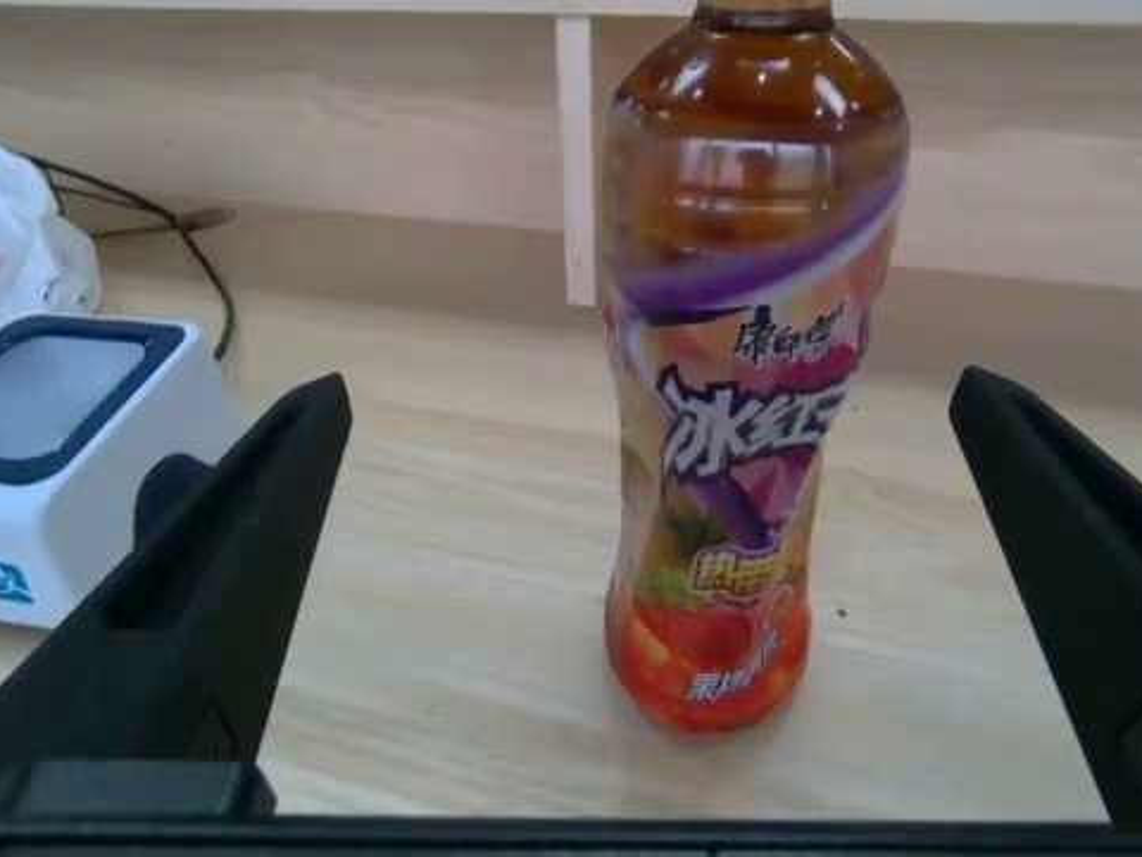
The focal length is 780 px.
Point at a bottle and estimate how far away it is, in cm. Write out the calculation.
Location: (741, 358)
Endpoints: (612, 360), (855, 371)
Size in pixels = √((855 − 612)² + (371 − 360)²) = 243 px
True size ≈ 5.0 cm
Distance = focal length × true size / size in pixels = 780 × 5.0 / 243 = 16.0 cm
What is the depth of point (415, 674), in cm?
24.7
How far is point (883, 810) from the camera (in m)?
0.208
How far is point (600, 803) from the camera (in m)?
0.213
